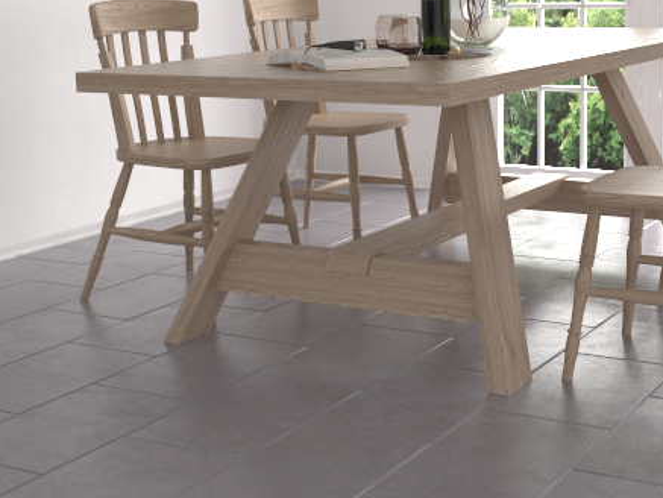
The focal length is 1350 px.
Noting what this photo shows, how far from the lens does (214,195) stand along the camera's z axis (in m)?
5.77

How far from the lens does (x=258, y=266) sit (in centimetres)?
359

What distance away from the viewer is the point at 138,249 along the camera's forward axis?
4830 millimetres

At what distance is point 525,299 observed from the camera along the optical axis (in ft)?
13.2

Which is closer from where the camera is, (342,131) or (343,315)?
(343,315)

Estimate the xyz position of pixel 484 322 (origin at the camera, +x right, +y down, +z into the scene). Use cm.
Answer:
(36, 17, 321)

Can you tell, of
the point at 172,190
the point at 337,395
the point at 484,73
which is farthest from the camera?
the point at 172,190

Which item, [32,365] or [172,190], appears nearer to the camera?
[32,365]

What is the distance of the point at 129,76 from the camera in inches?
124

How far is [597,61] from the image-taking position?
349 cm

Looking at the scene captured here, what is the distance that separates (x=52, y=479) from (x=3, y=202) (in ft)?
7.07

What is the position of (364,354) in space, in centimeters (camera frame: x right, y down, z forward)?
(9, 27, 349)

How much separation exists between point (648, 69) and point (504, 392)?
9.20 feet

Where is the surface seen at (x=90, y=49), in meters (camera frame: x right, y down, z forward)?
(-0.90, -0.74, 4.99)

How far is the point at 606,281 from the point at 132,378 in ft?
5.29

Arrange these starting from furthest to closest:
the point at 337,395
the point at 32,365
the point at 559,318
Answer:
1. the point at 559,318
2. the point at 32,365
3. the point at 337,395

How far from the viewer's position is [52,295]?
4191 millimetres

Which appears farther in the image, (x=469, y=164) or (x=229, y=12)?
(x=229, y=12)

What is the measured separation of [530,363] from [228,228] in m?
0.87

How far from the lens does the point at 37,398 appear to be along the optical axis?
10.5 ft

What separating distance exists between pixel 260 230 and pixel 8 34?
1.20 metres

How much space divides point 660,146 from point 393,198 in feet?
3.76

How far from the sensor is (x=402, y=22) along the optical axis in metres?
3.47
